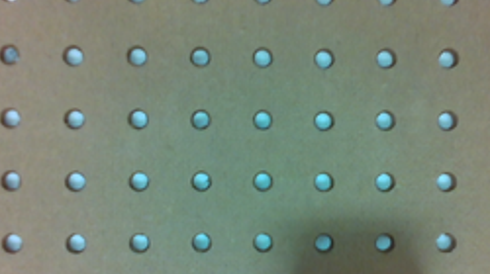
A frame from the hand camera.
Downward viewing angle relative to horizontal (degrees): 86 deg
